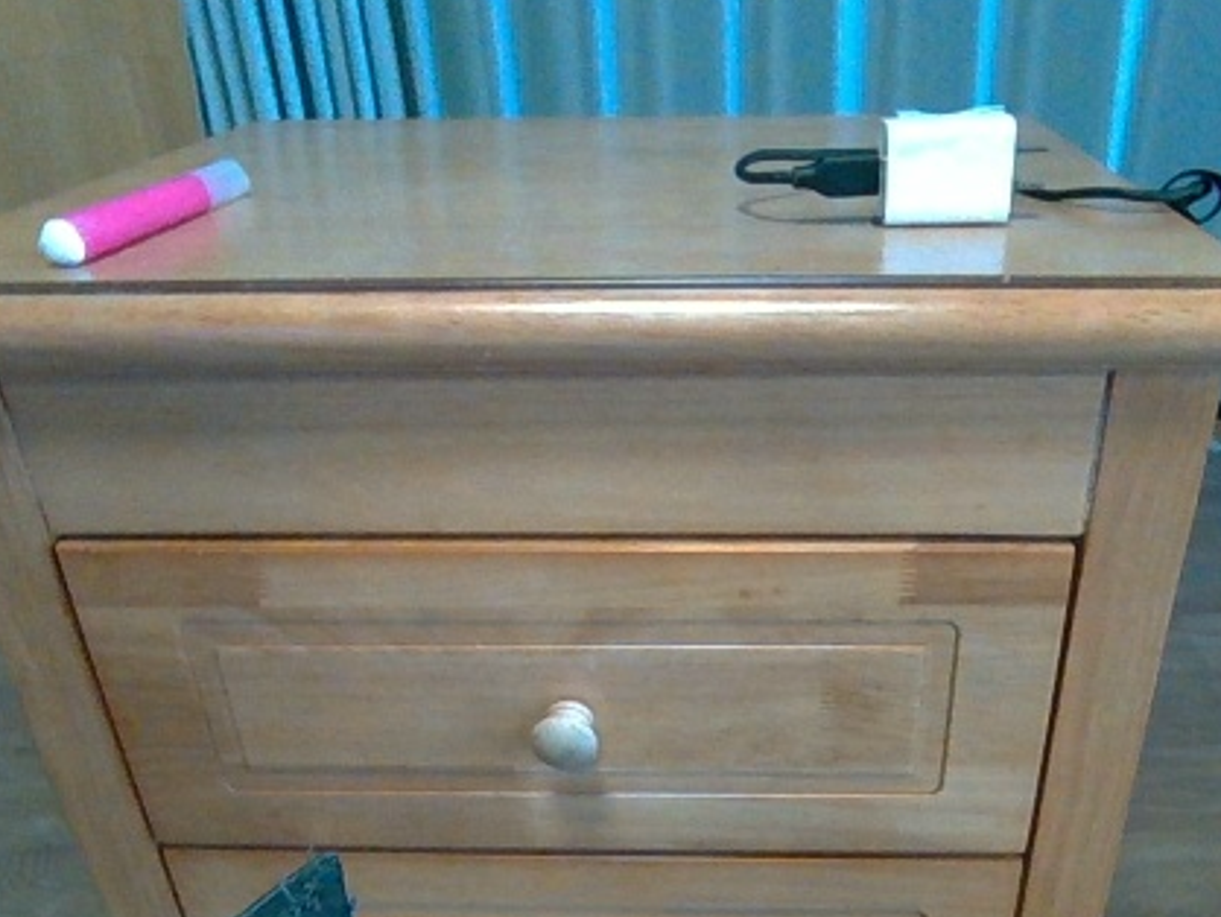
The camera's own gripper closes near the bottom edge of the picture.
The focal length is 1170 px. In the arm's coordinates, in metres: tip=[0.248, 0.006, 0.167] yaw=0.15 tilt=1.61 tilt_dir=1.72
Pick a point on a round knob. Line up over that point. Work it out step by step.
Round knob: at (562, 734)
Spot straight below the gripper: below the picture
Gap right in the picture ≈ -0.070 m
Gap up in the picture ≈ 0.287 m
Picture right, in the arm's axes = (cos(yaw), sin(yaw)) = (cos(0.15), sin(0.15)) = (0.989, 0.149)
Picture up, in the arm's axes = (-sin(yaw), cos(yaw)) = (-0.149, 0.989)
Move = gap right × picture right + gap up × picture up = -0.070 × (0.989, 0.149) + 0.287 × (-0.149, 0.989) = (-0.112, 0.273) m
Goal = tip + move = (0.248, 0.006) + (-0.112, 0.273) = (0.136, 0.279) m
Length of the move = √((-0.112)² + 0.273²) = 0.295 m
Lined up before moving (within 0.02 m)? 0.295 ≥ 0.02, so no
